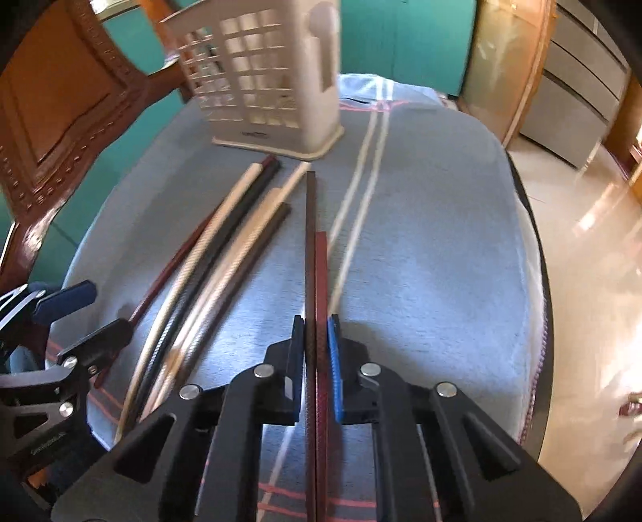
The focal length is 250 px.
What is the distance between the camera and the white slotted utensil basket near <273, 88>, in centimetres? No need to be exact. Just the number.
15
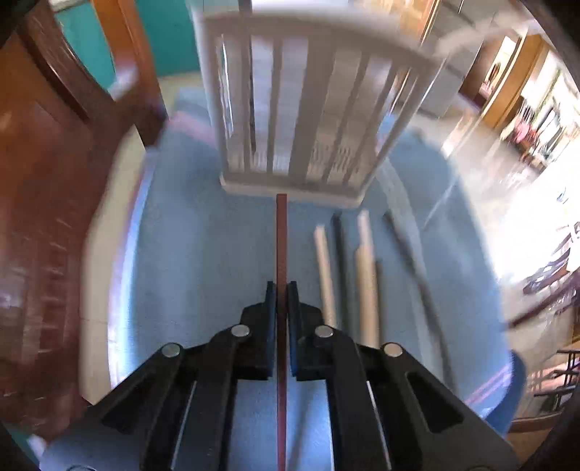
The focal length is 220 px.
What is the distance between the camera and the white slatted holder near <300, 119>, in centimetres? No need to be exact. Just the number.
13
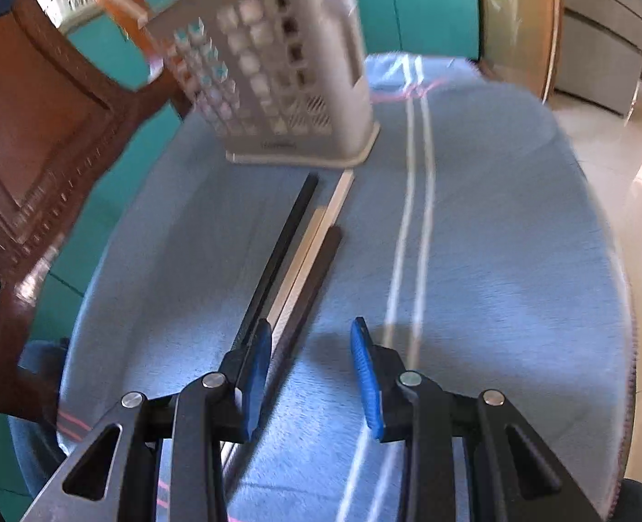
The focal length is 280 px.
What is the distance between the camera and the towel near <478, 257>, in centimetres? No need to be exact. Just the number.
13
